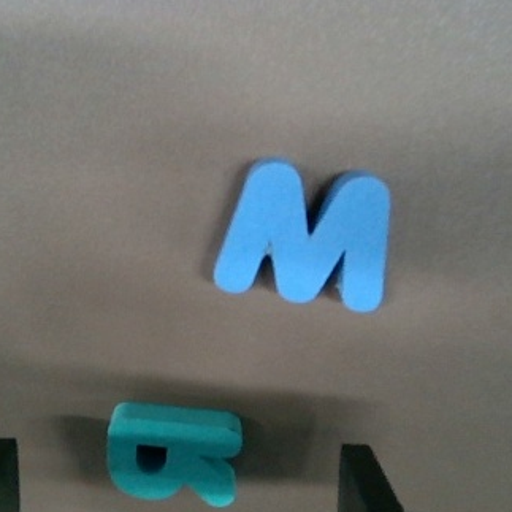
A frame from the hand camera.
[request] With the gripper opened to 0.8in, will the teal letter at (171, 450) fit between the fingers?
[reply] No
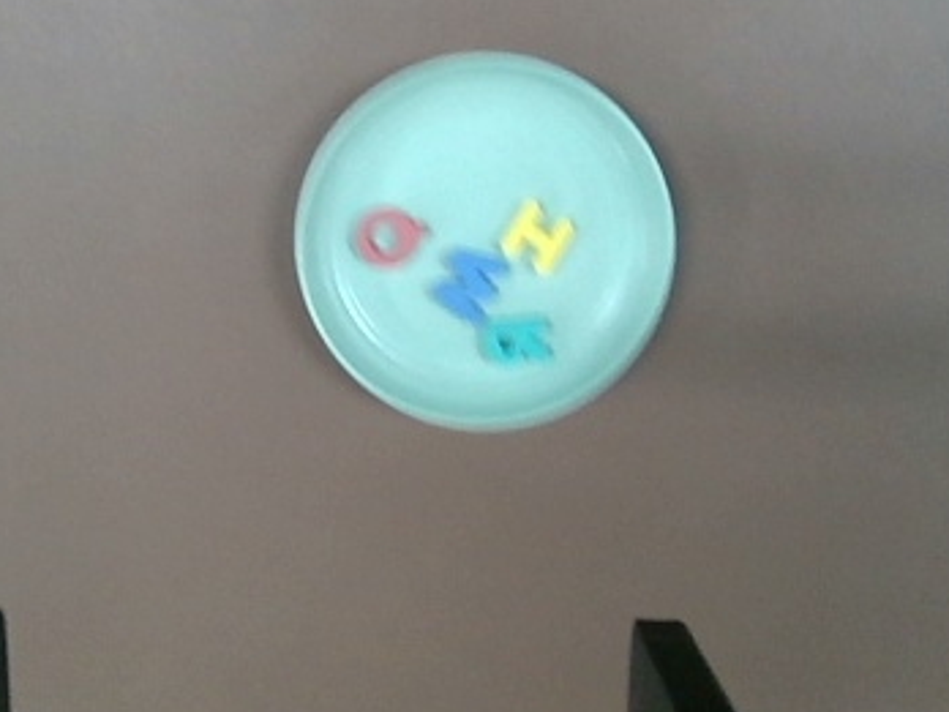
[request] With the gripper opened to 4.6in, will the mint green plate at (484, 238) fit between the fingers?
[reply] No
